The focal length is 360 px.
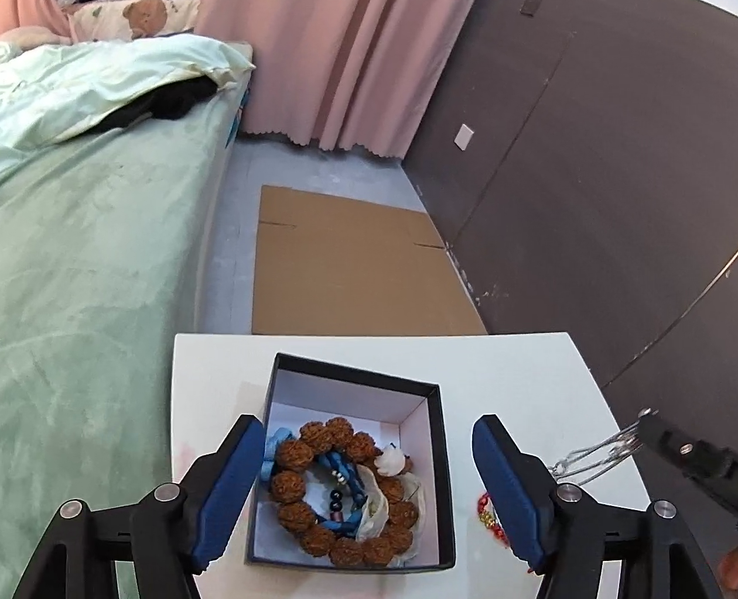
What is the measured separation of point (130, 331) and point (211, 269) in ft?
2.272

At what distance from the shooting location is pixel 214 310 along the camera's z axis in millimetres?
786

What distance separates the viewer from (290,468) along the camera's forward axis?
16.8 centimetres

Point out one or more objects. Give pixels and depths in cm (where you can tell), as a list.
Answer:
- black box [440,480]: 17.8 cm
- silver chain [592,454]
- bead bracelet [343,495]

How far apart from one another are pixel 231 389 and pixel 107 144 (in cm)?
43.4

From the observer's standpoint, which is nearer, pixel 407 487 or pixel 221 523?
pixel 221 523

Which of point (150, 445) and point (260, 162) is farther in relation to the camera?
point (260, 162)

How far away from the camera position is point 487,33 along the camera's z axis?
1.069 meters

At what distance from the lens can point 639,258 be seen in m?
0.595

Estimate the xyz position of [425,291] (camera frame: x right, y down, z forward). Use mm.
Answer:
(170, -24, 1080)

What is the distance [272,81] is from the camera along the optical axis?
1.213 m

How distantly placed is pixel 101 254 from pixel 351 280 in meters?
0.774

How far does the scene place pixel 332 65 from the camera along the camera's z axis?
3.899 feet

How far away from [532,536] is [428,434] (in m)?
0.144

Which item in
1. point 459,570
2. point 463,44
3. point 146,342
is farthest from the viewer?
point 463,44

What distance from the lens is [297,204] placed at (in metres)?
1.190

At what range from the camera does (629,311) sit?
613 mm

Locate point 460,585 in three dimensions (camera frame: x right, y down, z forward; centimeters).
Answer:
(6.1, 18.6, 17.6)
